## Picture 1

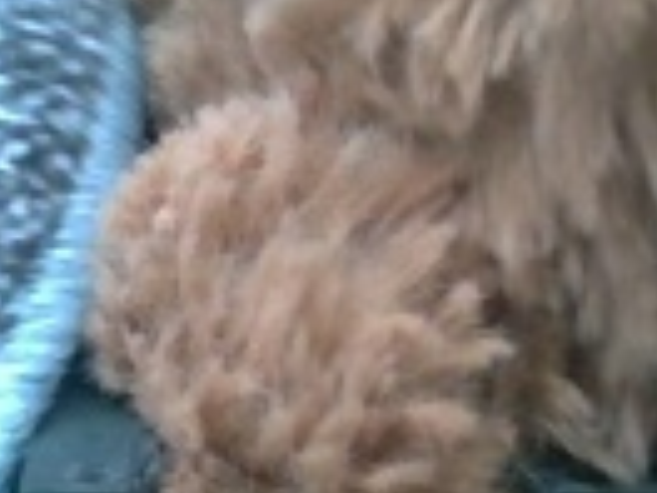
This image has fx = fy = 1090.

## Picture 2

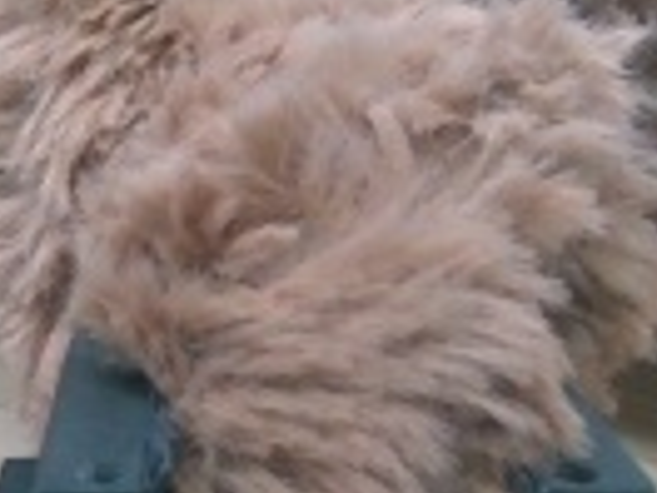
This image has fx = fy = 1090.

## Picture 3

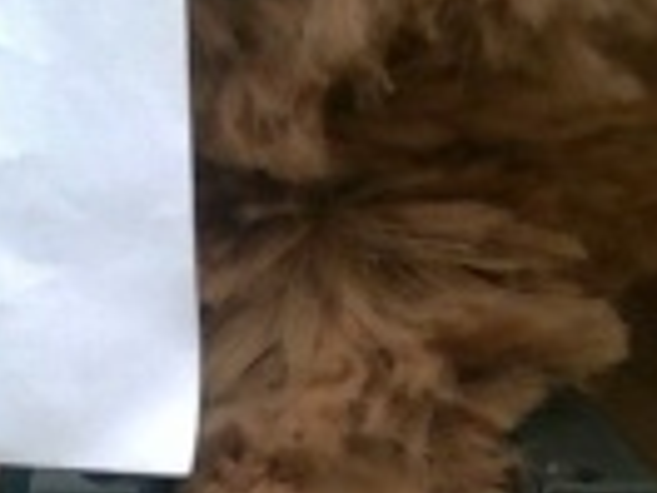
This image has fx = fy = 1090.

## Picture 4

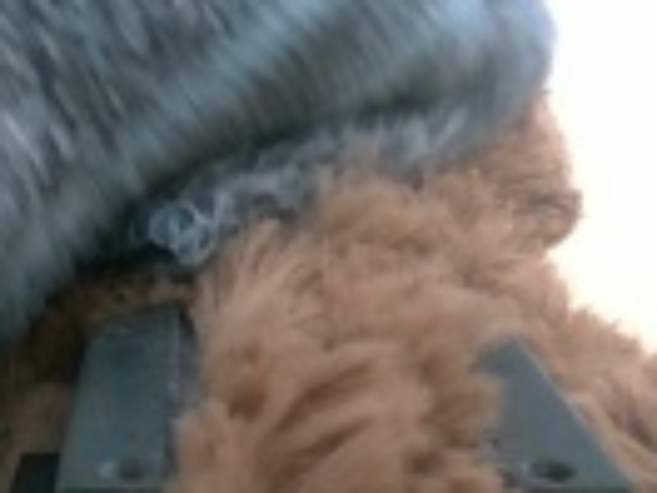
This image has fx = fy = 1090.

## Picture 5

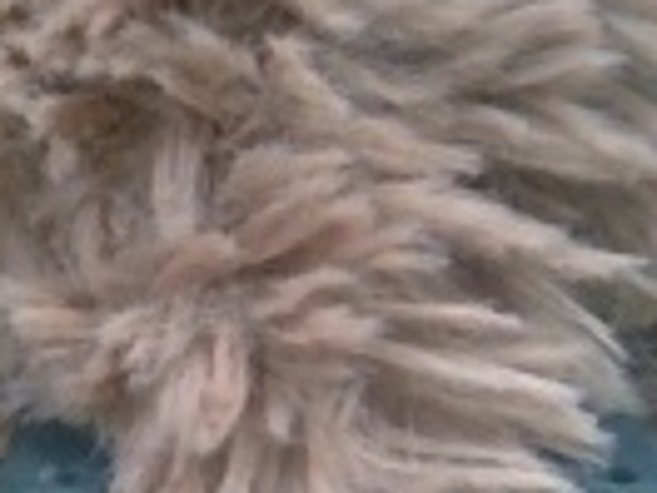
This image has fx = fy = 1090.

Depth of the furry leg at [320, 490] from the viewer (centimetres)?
6.9
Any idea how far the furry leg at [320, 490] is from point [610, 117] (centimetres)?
3.3
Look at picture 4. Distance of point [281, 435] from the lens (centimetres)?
8.4
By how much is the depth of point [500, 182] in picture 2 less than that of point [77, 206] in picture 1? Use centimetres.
2.1
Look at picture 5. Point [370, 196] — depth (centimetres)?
7.4
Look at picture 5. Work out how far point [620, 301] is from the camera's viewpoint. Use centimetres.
8.1
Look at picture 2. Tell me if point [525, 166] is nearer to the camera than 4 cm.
nope
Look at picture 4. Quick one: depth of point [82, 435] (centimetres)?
8.3
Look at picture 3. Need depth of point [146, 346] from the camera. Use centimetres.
7.7
